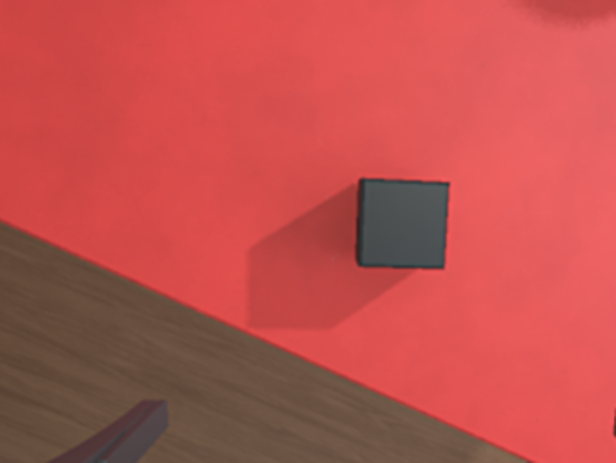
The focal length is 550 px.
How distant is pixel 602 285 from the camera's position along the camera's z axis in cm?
24.4

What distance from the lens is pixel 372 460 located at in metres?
1.01

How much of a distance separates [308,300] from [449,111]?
105 mm

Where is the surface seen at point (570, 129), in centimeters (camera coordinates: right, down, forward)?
(11.9, -4.7, 24.1)

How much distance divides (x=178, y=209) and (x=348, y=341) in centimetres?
9.5

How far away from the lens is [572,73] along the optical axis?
240mm

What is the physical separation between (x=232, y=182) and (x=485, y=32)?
5.05 inches

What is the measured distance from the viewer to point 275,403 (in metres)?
1.01

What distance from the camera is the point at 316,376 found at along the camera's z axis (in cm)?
100.8

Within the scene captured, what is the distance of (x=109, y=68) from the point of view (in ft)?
0.82

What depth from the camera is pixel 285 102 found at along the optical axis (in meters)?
0.25

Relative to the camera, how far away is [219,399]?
1.02 metres

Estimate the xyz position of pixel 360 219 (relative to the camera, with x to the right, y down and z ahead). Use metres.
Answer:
(0.021, -0.004, 0.215)
